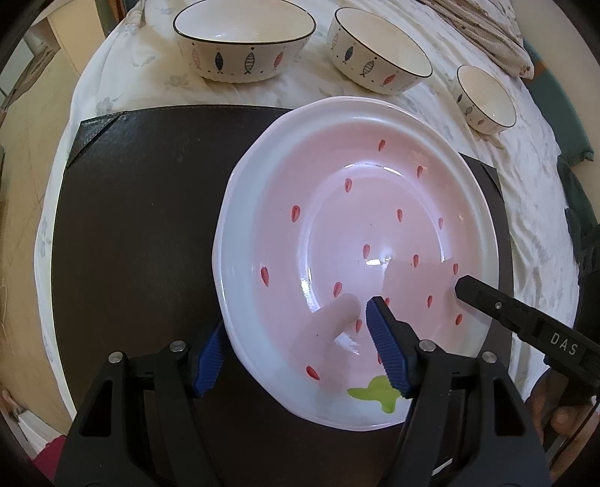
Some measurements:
**The spot at [296, 124] further away than the spot at [156, 71]? Yes or no?**
No.

**The spot at [392, 272] further away than the spot at [467, 144]? Yes or no?**
No.

**Report the depth value at the spot at [298, 46].**
12.5 centimetres.

**How far is the spot at [409, 226] from where the picture was taken?**
14.4 centimetres.

